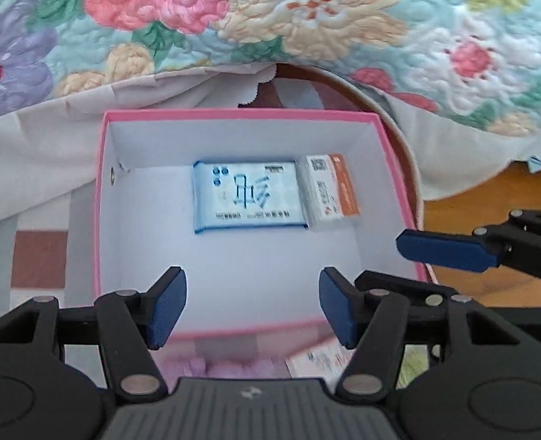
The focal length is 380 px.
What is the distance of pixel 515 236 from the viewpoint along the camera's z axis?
159mm

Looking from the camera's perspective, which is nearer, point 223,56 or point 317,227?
point 223,56

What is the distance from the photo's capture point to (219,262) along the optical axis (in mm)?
354

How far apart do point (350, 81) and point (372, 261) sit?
179 mm

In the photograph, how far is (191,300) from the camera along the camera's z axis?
336 mm

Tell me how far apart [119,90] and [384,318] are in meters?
0.283

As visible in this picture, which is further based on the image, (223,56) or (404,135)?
(404,135)

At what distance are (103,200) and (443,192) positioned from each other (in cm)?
39.5

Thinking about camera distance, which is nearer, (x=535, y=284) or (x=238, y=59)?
(x=238, y=59)

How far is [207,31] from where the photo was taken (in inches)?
9.97

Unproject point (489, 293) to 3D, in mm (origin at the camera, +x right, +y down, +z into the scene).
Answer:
(288, 102, 430)

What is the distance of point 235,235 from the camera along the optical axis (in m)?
0.367

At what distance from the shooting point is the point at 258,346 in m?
0.339

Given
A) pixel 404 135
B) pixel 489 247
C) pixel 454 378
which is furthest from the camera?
pixel 404 135

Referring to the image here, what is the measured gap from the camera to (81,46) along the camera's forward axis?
23.5 centimetres

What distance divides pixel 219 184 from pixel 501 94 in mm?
284

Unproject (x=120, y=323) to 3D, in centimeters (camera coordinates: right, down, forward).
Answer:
(-3.5, 2.5, 8.2)

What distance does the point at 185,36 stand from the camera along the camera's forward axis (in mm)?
259

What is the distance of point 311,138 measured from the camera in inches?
14.11

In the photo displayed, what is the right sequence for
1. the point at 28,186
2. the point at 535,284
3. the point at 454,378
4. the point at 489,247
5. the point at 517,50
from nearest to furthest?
the point at 454,378
the point at 489,247
the point at 517,50
the point at 28,186
the point at 535,284

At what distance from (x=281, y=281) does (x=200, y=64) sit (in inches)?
8.43

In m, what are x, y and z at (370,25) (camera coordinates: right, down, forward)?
(0.075, -0.140, 0.242)

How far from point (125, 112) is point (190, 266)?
15.2 cm
